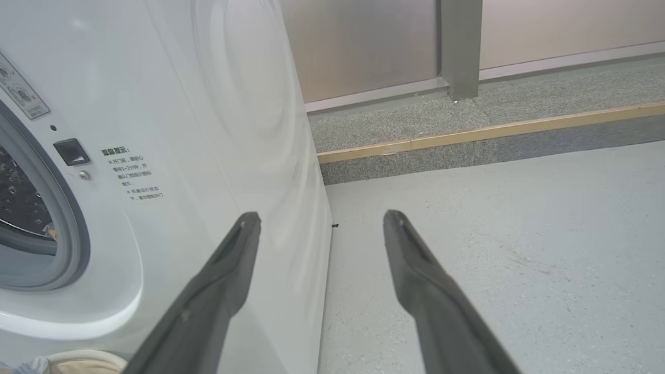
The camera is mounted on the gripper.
### What is the Euclidean distance between the grey upright post at (460, 19) and the raised speckled grey ledge at (551, 92) in cm? No need to be exact. Format: JSON
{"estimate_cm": 37}

### Report the depth value at the grey upright post at (460, 19). [cm] No need to be exact. Format: JSON
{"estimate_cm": 91}

### So how far away from us is the raised speckled grey ledge at (551, 92) in this picture in cm? No need to be exact. Format: JSON
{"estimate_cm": 97}

### how much further back is point (567, 79) compared to point (248, 48)
[cm] No need to be exact. Format: JSON
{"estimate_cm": 66}

### What's the as-the-crow-flies distance from the wooden strip at (518, 128) to point (567, 79) in cm? No need to be exact. Format: JSON
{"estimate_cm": 36}

### What is the true 3D distance from point (526, 16) to point (248, 48) in cm? No need to be exact. Format: JSON
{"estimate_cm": 102}

### Looking at this photo, what's the depth of the wooden strip at (518, 128) in cm? No need to be exact. Format: JSON
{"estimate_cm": 87}

### Is point (124, 215) farther from the camera than point (538, 22), or is it the other way around? Format: JSON
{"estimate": "point (538, 22)"}

